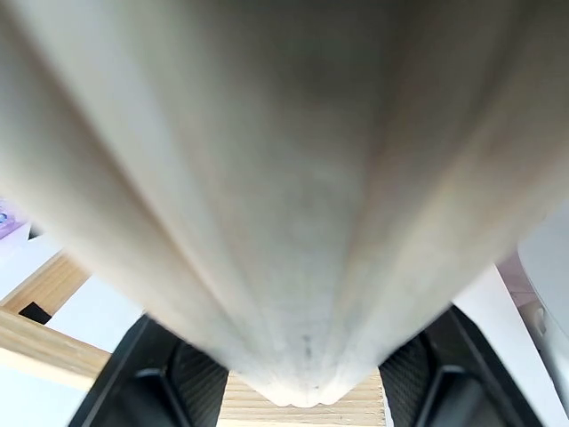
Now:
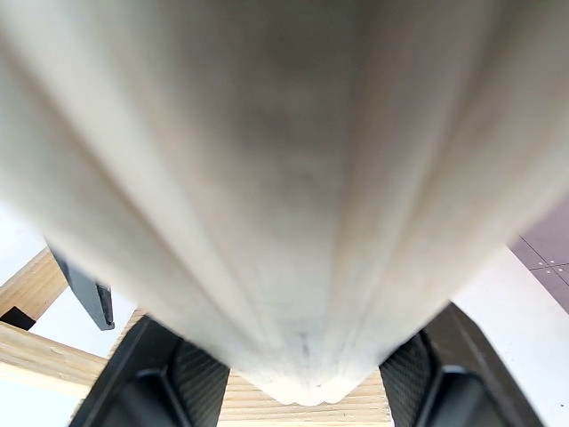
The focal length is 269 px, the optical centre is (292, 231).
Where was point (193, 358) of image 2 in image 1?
on the gripper
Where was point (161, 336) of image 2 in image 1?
on the gripper
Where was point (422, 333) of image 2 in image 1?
on the gripper
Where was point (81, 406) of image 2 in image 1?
on the gripper
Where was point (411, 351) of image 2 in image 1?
on the gripper
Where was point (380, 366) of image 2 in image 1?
on the gripper
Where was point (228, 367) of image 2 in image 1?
on the gripper
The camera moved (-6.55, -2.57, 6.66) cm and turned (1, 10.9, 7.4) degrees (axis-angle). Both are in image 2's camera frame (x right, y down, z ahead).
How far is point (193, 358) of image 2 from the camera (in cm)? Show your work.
Same point in image 1: it moves with the camera, so can't triangulate
Estimated depth: about 6.1 cm
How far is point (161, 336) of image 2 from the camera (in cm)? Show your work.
Same point in image 1: it moves with the camera, so can't triangulate
Estimated depth: about 5.8 cm
